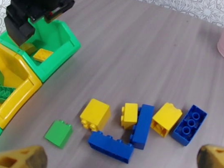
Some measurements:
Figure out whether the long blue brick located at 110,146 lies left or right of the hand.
To center on the long blue brick located at 110,146, the arm must translate left.

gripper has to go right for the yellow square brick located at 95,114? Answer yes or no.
no

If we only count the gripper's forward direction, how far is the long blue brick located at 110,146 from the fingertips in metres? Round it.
Only counting the approach direction, the long blue brick located at 110,146 is forward of the fingertip plane by 0.09 meters.

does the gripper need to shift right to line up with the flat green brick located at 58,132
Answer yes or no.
no

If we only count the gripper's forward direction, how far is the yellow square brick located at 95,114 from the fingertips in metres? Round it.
Only counting the approach direction, the yellow square brick located at 95,114 is forward of the fingertip plane by 0.14 meters.

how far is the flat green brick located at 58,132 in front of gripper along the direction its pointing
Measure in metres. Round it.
In the gripper's forward direction, the gap from the tips to the flat green brick located at 58,132 measures 0.13 meters.

